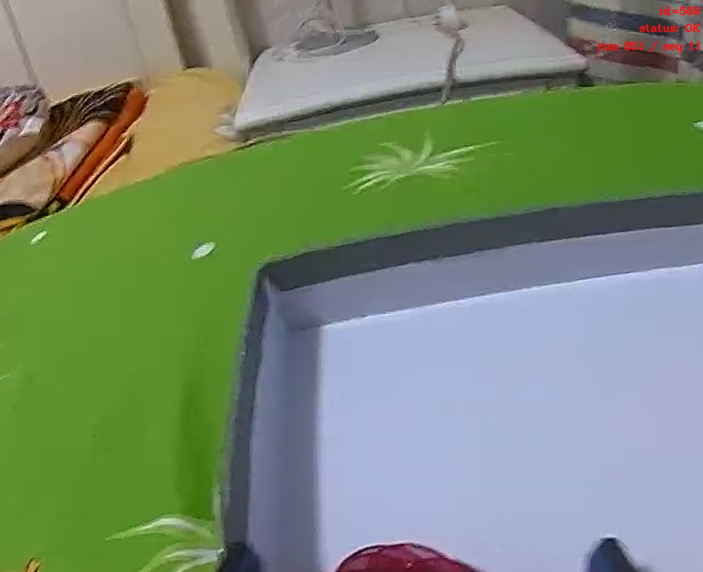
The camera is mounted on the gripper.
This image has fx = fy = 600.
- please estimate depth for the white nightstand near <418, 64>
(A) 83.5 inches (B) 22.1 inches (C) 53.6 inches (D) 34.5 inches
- (D) 34.5 inches
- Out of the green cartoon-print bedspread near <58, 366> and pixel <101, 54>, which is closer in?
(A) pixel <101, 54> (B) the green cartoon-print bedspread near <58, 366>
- (B) the green cartoon-print bedspread near <58, 366>
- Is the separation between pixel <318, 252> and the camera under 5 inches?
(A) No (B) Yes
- (A) No
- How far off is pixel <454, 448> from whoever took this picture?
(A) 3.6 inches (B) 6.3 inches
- (B) 6.3 inches
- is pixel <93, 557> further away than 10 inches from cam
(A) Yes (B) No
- (B) No
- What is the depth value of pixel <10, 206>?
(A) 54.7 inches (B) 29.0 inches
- (B) 29.0 inches
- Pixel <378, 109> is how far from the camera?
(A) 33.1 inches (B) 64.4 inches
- (A) 33.1 inches
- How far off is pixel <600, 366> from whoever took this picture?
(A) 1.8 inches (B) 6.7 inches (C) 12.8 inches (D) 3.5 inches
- (B) 6.7 inches
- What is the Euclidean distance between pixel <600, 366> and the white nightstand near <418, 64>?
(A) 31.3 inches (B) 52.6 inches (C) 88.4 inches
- (A) 31.3 inches
